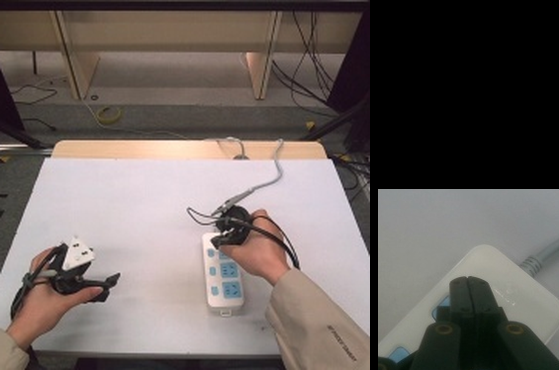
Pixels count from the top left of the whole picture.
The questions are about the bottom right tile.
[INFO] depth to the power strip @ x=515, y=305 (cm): 13.5
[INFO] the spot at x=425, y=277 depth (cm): 16.7
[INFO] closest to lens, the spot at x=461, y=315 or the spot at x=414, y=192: spot at x=461, y=315
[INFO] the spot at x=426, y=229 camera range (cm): 17.8
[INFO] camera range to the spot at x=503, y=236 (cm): 18.0
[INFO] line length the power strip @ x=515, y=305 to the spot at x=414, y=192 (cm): 13.1
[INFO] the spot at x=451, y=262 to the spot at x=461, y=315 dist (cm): 9.5
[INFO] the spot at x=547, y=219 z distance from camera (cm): 18.7
